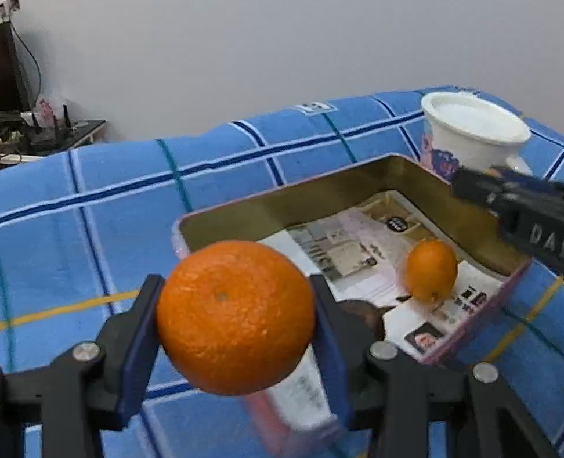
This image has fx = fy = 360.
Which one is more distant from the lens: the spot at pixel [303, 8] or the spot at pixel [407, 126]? the spot at pixel [303, 8]
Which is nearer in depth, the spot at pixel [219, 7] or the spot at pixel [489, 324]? the spot at pixel [489, 324]
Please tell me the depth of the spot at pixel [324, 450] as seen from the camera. around 14.8 cm
